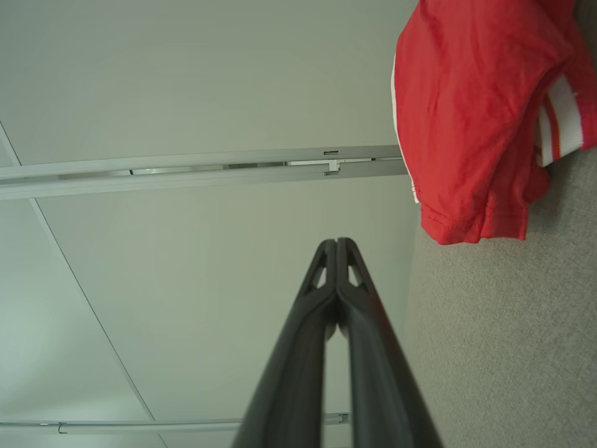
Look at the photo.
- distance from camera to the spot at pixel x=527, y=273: 16.8 centimetres
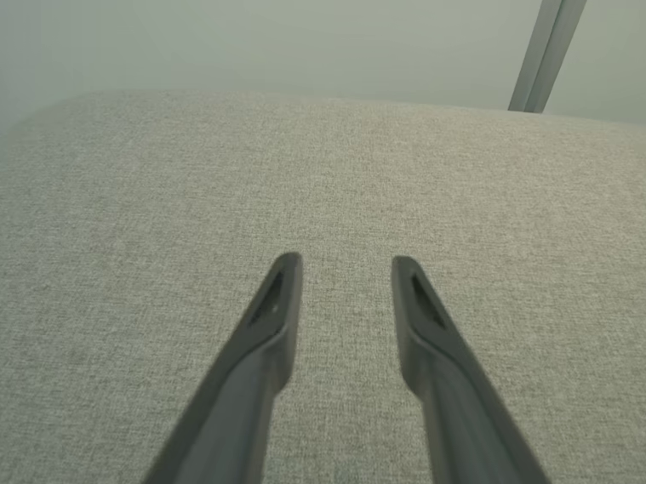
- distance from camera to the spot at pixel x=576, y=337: 19.1 centimetres
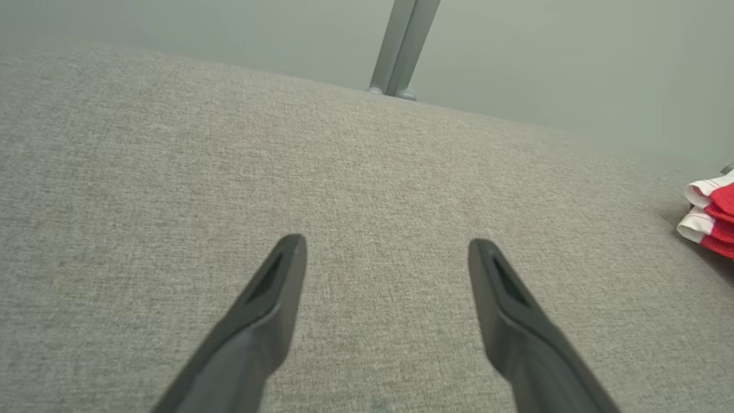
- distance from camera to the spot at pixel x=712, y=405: 17.8 centimetres
